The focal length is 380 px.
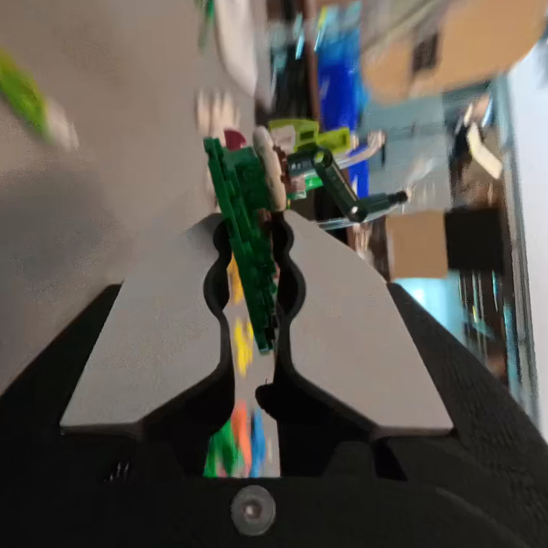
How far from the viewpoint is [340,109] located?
1769 mm

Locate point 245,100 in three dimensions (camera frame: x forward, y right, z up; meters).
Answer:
(0.462, -0.037, 0.220)

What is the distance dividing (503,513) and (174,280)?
0.075 m

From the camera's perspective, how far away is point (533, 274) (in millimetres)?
3658

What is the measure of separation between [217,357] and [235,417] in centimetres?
27.6

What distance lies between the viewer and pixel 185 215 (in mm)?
261

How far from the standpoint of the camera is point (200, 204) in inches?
11.56

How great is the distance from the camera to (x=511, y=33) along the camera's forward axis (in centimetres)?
47.3

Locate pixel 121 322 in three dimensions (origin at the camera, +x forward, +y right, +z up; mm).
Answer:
(84, -34, -10)

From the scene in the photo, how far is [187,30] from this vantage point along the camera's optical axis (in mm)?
283

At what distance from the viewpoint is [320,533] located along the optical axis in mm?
51

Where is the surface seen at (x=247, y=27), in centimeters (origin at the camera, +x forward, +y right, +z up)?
(47.6, -3.5, 32.5)

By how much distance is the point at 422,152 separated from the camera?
3.786 metres

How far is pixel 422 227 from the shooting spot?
5.497 ft
